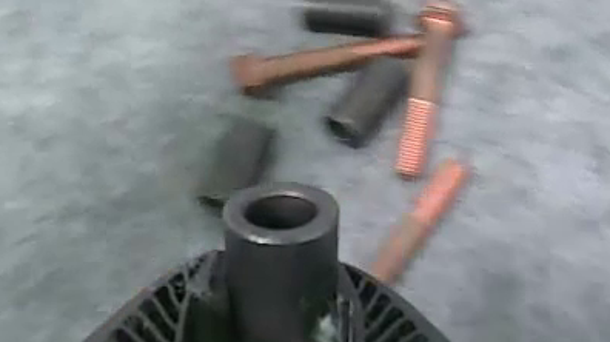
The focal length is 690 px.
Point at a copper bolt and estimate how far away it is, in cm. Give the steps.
Location: (253, 71)
Edge pixels: (232, 76), (414, 54)
Size in pixels = √((414 - 232)² + (76 - 54)²) = 183 px
True size ≈ 7.3 cm
Distance = focal length × true size / size in pixels = 690 × 7.3 / 183 = 27.5 cm
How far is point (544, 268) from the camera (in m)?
0.241
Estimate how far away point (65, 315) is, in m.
0.240
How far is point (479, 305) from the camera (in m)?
0.236
